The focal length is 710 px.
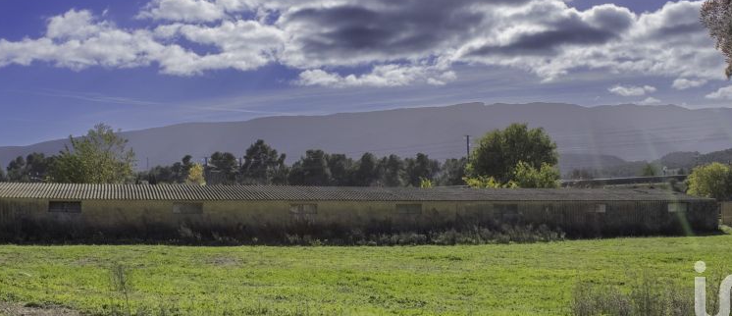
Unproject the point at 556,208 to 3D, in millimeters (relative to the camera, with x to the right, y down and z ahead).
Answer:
(10037, 2667, 37713)

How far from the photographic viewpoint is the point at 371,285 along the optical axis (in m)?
15.7

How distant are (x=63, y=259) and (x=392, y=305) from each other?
12232 millimetres

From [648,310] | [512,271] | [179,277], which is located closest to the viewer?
[648,310]

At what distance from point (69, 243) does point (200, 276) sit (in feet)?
41.9

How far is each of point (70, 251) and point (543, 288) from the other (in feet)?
50.7

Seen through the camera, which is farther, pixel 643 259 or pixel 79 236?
pixel 79 236

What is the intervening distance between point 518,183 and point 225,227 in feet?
120

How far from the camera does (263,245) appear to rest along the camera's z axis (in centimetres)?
2882

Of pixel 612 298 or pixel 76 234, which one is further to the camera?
pixel 76 234

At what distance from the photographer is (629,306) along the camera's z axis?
9660 millimetres

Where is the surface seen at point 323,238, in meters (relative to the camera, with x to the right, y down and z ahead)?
(-1.91, 3.61, 31.51)

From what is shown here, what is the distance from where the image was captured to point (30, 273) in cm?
1544

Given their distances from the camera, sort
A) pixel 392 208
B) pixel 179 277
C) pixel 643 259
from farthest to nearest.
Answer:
pixel 392 208 > pixel 643 259 > pixel 179 277

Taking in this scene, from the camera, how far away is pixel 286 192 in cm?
3418

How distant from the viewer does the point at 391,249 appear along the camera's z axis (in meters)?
27.8

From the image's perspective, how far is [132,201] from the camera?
30.0 meters

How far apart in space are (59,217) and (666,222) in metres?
31.5

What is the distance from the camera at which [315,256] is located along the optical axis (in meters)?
23.9

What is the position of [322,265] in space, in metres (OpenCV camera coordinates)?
(-1.27, 3.11, 20.43)

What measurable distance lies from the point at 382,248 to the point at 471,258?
552 cm

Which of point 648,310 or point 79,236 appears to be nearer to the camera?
point 648,310

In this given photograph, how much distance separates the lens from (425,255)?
24614 mm
